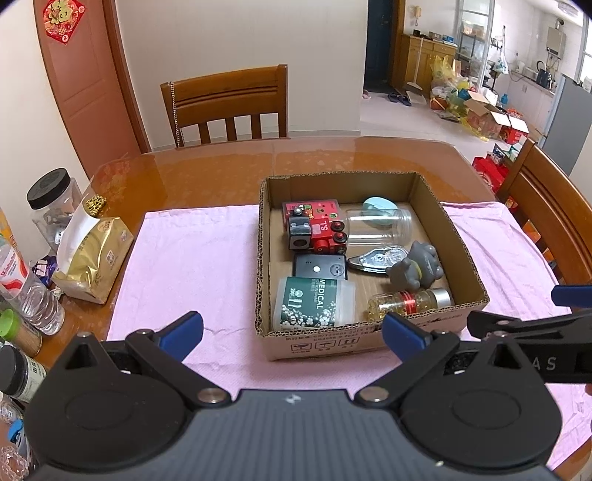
If I'm looking through this camera, how far away is point (x=266, y=92), in feet? Digits only. Answer: 2.4
If I'm looking through this camera, how far away is point (x=205, y=63), in feet? Digits only. Answer: 5.1
If I'm looking through this camera, how far away is point (x=90, y=133), in feet? Digits only. Answer: 4.0
If I'm looking through this camera, how far away is point (x=376, y=36), in feet? Digits only. Answer: 9.1
If I'm looking through this camera, how far away is point (x=384, y=113), in feet? Digits only. Answer: 8.4
